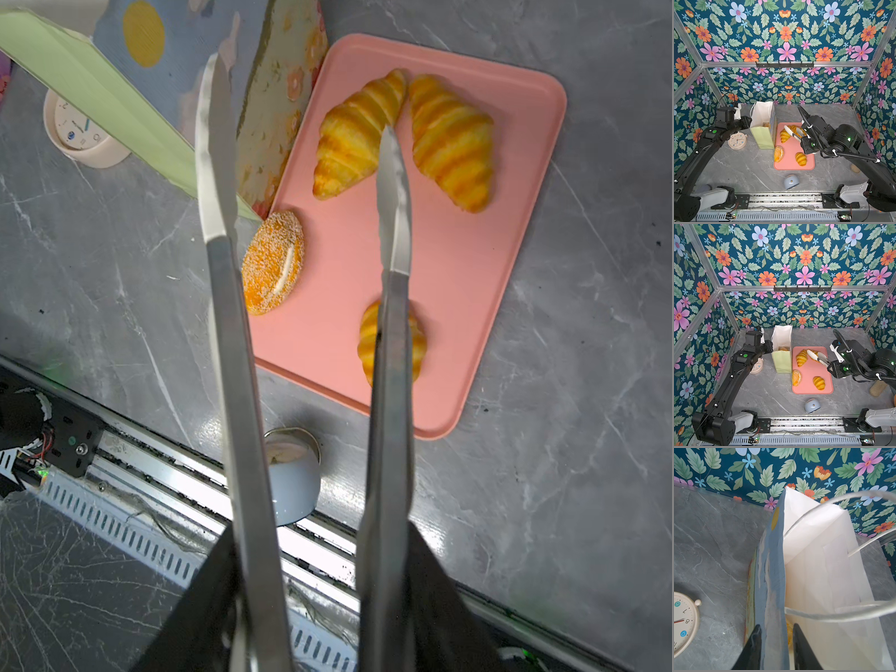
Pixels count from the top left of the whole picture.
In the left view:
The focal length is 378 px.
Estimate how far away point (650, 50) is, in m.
0.39
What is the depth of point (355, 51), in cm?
44.7
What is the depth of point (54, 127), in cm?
49.1
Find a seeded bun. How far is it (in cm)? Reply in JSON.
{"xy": [274, 262], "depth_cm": 39.4}
